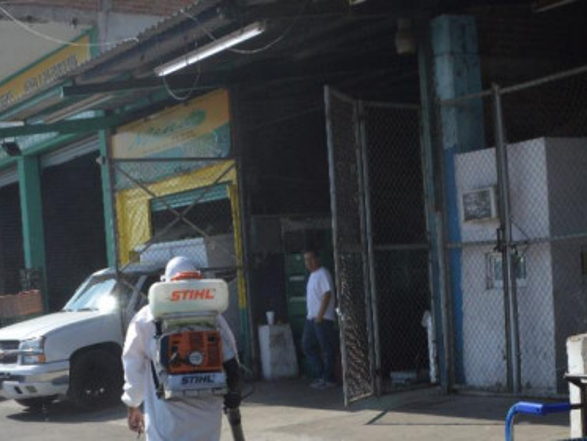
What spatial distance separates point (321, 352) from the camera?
13.9 meters

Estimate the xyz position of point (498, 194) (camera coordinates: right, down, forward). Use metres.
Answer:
(2.11, -0.27, 11.21)

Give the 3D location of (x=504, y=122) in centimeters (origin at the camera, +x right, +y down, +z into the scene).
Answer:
(232, -108, 1201)

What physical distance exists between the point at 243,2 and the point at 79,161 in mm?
11971

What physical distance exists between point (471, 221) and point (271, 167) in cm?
545

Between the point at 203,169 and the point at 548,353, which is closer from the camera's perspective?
the point at 548,353

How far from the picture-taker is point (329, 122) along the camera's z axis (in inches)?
444

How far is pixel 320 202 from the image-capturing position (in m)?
17.1

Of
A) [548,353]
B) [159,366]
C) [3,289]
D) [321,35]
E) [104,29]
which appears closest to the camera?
[159,366]

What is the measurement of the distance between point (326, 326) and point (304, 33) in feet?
11.9

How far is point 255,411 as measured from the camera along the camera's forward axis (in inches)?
502

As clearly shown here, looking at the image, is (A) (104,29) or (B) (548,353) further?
(A) (104,29)

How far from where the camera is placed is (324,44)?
46.1ft

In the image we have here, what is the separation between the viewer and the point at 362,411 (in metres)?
11.4

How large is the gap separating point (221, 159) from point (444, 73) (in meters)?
4.94

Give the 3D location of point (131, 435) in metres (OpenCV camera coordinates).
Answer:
(-1.84, 2.44, 12.34)

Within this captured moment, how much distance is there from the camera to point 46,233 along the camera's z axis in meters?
23.6

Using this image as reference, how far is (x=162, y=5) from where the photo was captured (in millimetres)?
23284

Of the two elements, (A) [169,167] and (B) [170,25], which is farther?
(A) [169,167]

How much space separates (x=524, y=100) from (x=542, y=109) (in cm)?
29

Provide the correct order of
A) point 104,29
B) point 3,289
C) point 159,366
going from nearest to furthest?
point 159,366 → point 104,29 → point 3,289

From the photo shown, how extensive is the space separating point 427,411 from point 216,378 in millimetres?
5049

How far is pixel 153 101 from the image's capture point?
59.0 feet
